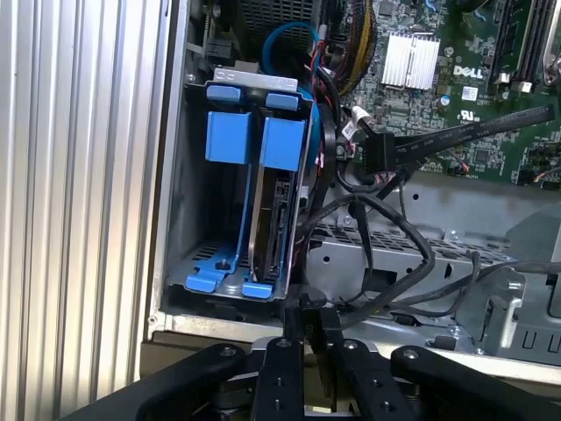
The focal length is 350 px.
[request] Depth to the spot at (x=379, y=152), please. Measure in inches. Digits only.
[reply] 4.9
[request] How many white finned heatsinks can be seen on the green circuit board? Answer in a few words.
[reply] Just one.
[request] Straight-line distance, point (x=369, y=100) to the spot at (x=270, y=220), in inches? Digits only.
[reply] 7.0
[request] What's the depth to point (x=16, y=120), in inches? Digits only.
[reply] 13.2
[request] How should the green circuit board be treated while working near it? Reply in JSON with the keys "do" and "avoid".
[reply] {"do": "keep the gripper clear of it and discharge static before touching it", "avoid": "pressing on, scraping or bending the board and its parts"}
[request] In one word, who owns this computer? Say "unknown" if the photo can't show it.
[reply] Unknown
